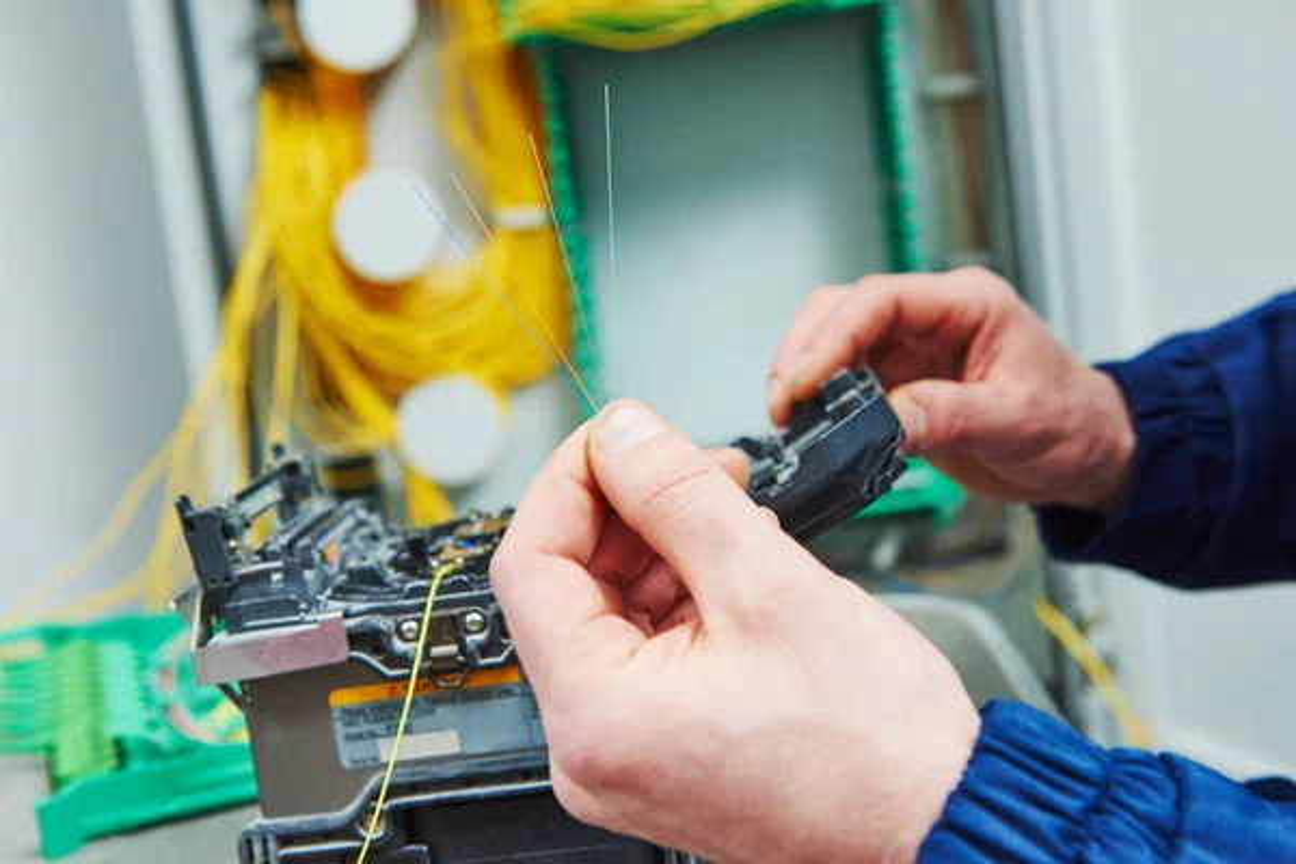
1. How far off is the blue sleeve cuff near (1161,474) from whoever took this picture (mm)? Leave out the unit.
451
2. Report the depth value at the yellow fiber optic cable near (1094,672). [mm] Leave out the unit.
590
